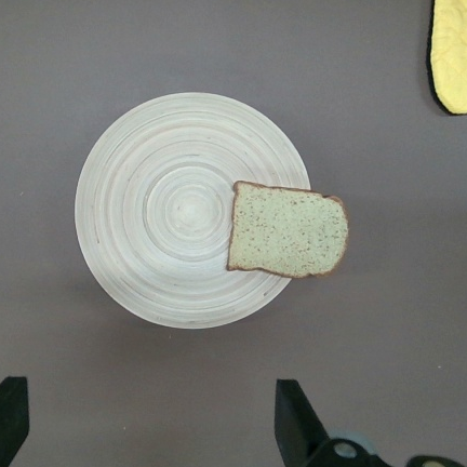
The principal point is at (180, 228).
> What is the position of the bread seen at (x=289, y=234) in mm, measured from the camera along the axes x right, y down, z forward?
(133, 7, 516)
